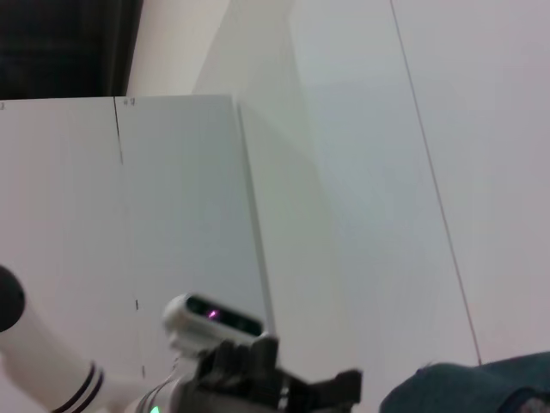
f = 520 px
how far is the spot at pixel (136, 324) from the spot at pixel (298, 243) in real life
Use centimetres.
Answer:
47.4 cm.
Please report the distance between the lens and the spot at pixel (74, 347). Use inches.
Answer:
50.1 in.
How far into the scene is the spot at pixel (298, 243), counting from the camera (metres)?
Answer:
1.215 m.
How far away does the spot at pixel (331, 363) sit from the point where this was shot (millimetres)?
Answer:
1103 mm.
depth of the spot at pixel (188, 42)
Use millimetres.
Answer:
1949 mm.
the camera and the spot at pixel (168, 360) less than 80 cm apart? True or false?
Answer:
False.
